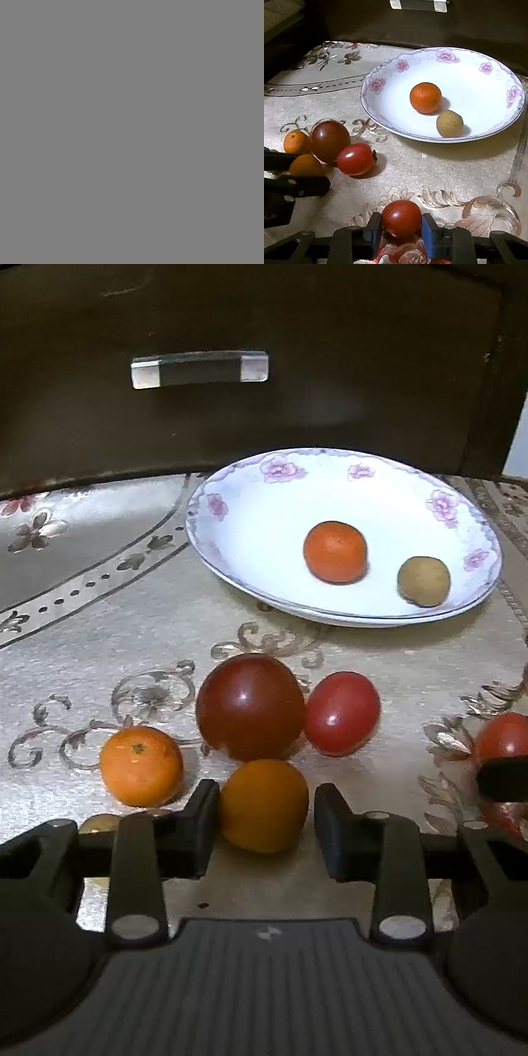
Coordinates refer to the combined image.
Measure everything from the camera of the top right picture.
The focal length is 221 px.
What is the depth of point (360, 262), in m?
0.16
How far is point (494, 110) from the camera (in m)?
0.22
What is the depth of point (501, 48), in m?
0.26
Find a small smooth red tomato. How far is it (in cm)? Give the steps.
Pixel: (401, 219)
Edges: (401, 199), (401, 238)
Apparent span = 238 - 199 = 39 px
Actual span ≈ 2.6 cm
Distance = focal length × actual span / apparent span = 221 × 2.6 / 39 = 14.7 cm
